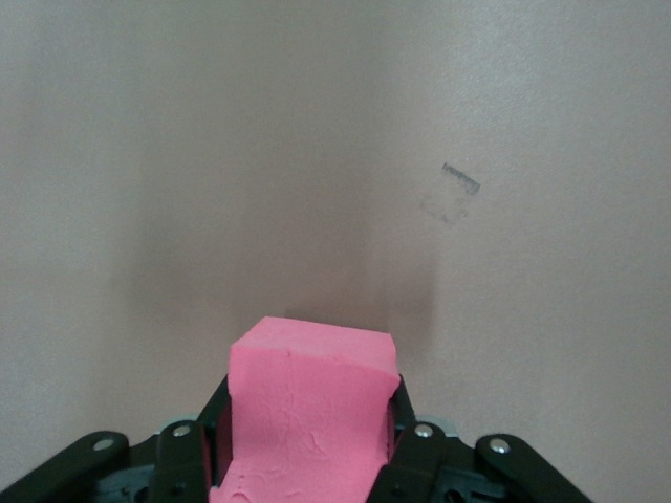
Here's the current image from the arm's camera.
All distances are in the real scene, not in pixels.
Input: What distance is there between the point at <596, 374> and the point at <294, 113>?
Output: 0.186 m
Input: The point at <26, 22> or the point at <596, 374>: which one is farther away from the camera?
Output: The point at <26, 22>
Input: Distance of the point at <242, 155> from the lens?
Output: 0.203 m
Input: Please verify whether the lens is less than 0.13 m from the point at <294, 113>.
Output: No
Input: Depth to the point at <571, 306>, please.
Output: 0.182 m
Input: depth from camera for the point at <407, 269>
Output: 0.191 m
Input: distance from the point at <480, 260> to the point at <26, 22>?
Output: 0.269 m
